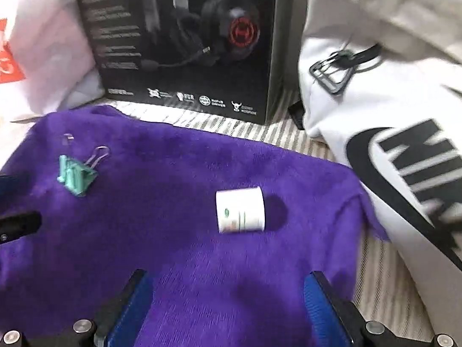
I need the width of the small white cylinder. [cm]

about 3.2cm

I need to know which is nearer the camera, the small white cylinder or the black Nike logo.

the black Nike logo

